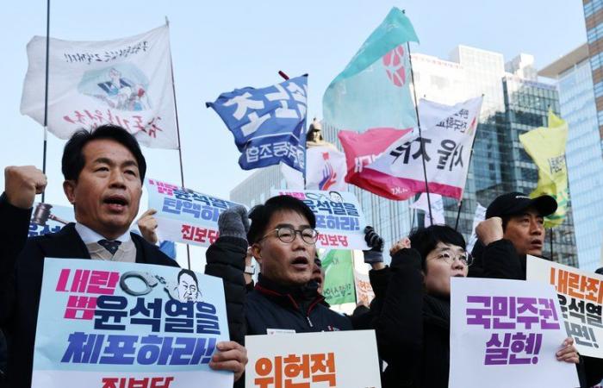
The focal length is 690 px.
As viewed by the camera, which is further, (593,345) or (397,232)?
(397,232)

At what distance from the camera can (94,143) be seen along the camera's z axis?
2.70 m

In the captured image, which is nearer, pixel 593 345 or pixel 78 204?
pixel 78 204

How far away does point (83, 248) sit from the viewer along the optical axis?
2469 millimetres

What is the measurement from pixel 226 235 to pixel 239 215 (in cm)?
17

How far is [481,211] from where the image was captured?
14109mm

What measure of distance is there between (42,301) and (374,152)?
7.03 m

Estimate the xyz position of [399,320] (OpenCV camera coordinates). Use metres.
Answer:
(0.45, 0.58, 3.18)

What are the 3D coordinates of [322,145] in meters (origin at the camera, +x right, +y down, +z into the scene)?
(0.35, -0.80, 11.41)

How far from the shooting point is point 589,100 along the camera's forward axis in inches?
3130

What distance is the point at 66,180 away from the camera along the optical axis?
2680 mm

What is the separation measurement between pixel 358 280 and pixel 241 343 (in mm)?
8543

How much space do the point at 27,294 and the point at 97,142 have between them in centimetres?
71

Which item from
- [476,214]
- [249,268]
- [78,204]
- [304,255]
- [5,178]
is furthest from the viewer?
[476,214]

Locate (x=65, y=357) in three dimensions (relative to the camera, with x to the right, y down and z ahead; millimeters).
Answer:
(-723, 501, 2125)

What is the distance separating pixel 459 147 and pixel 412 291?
5939mm

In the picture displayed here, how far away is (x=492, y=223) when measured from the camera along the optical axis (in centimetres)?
384

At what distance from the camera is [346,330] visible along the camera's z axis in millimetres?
3008

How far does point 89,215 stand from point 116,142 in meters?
0.34

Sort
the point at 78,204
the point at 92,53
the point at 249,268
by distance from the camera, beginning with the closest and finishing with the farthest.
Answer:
the point at 78,204 < the point at 249,268 < the point at 92,53

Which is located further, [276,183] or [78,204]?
[276,183]

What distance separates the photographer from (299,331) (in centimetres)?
306

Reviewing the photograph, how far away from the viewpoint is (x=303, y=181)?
9102mm
